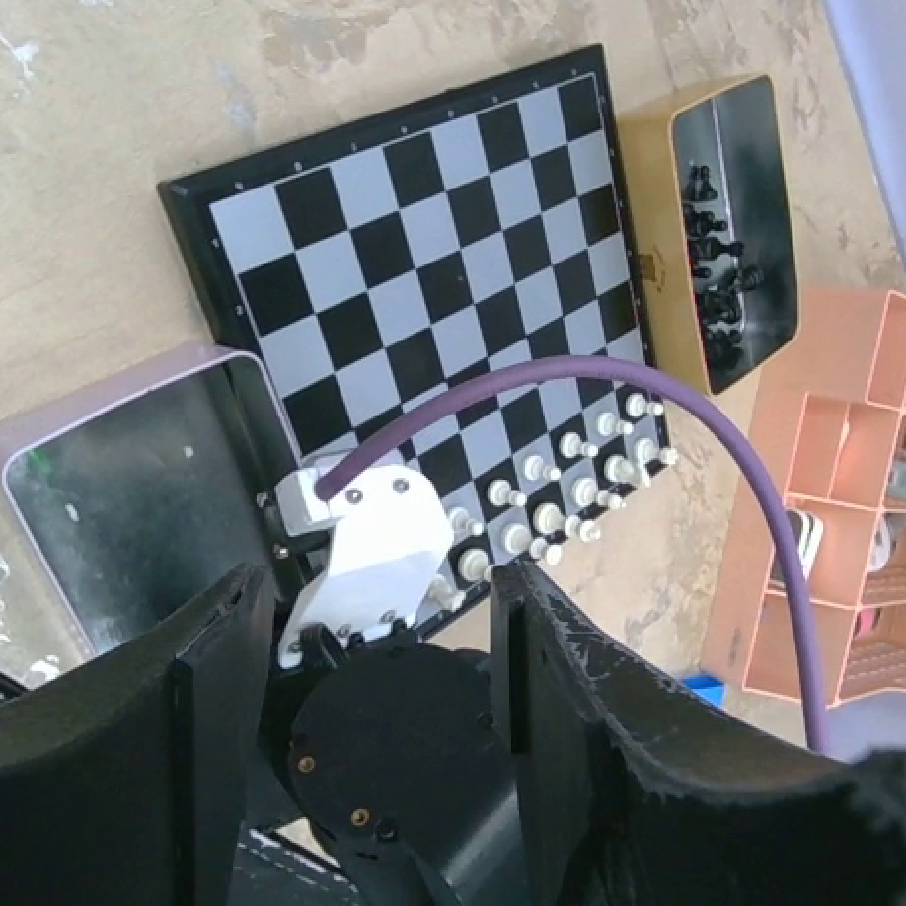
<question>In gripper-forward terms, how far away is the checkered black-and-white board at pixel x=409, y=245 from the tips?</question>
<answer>0.289 m</answer>
